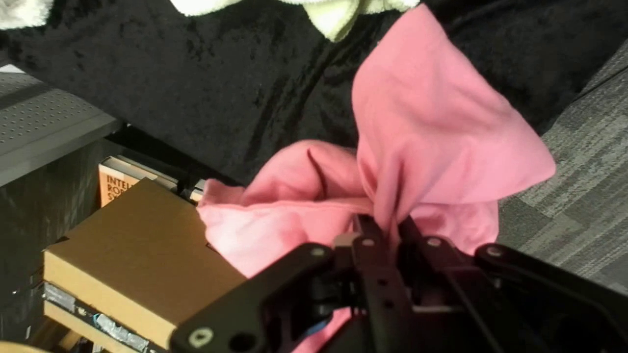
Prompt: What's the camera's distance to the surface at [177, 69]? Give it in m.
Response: 0.286m

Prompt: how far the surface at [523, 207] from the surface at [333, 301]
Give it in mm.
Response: 1215mm

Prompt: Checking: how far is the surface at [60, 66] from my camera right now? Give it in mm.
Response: 315mm

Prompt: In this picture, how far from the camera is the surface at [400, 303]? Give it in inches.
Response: 3.5in

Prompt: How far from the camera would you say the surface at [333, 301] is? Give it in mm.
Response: 122mm

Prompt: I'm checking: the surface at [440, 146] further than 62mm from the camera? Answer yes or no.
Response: Yes

